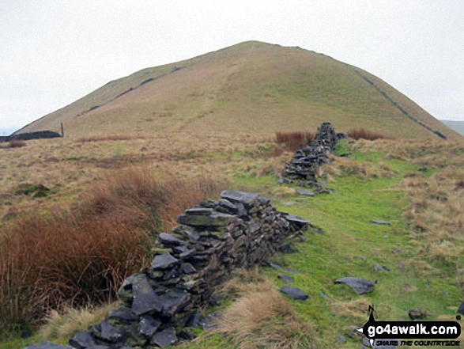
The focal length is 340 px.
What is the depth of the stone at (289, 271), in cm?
595.3
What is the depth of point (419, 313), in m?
4.70
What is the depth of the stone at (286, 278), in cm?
555.3
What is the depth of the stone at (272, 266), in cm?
609.8
